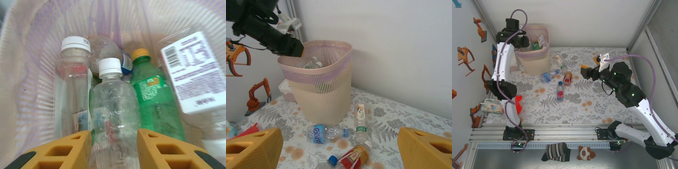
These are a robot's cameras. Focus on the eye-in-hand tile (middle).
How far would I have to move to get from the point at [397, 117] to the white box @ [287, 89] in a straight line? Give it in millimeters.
553 millimeters
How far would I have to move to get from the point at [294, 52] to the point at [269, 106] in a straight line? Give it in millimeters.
456 millimeters
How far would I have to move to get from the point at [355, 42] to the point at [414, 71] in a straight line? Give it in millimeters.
317 millimeters
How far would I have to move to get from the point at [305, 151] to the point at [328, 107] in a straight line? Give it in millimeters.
186 millimeters
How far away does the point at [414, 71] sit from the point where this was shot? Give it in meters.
0.615 meters
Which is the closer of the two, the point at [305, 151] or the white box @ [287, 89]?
the point at [305, 151]
